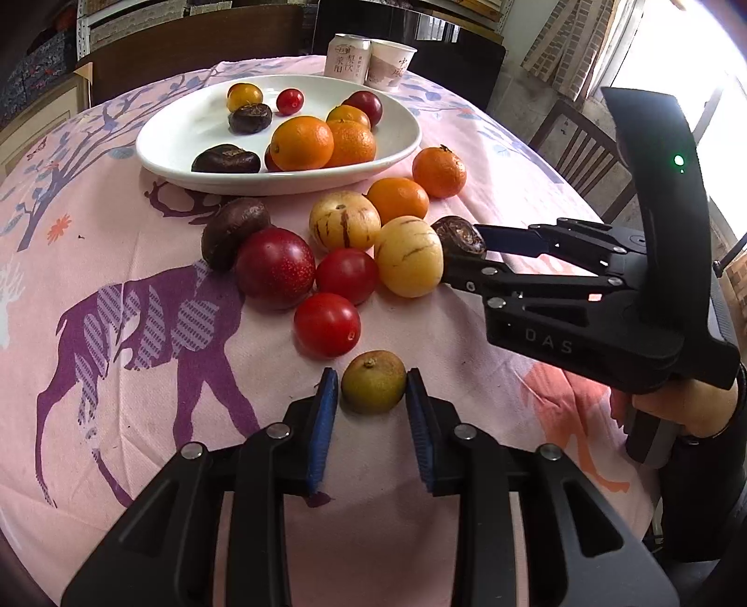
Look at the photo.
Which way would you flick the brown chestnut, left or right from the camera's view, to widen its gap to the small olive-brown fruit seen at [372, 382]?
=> left
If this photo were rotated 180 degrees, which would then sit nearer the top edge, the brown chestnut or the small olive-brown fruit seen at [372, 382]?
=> the small olive-brown fruit
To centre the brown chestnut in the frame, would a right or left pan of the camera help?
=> left
